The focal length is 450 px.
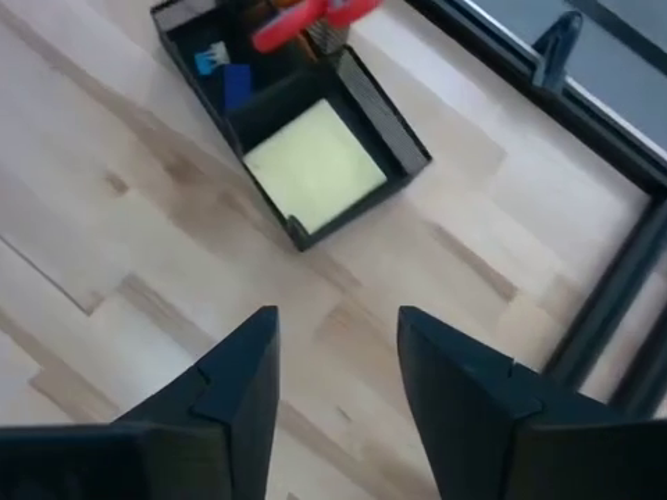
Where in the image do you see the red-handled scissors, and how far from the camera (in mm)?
(307, 21), 216 mm

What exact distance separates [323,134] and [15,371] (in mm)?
274

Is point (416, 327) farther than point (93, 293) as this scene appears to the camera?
No

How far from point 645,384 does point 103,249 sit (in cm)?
40.8

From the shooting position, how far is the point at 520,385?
0.069 metres

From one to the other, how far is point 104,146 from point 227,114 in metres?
0.105

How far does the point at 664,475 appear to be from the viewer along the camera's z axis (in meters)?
0.041

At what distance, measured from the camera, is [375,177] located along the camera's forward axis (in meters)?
0.349

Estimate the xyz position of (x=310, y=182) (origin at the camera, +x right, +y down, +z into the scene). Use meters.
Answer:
(-0.018, -0.051, 0.341)

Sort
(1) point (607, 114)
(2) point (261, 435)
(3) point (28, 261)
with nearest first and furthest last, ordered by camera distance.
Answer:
(2) point (261, 435) → (3) point (28, 261) → (1) point (607, 114)

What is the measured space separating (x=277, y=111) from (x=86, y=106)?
0.481ft

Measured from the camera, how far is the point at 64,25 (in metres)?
0.343

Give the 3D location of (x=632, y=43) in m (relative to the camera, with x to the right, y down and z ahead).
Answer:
(0.959, -0.663, 1.495)

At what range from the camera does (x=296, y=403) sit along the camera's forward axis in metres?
0.319

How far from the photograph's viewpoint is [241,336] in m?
0.086

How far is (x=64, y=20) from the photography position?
0.343 m

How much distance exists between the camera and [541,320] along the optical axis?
359 millimetres

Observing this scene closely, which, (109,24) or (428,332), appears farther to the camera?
(109,24)
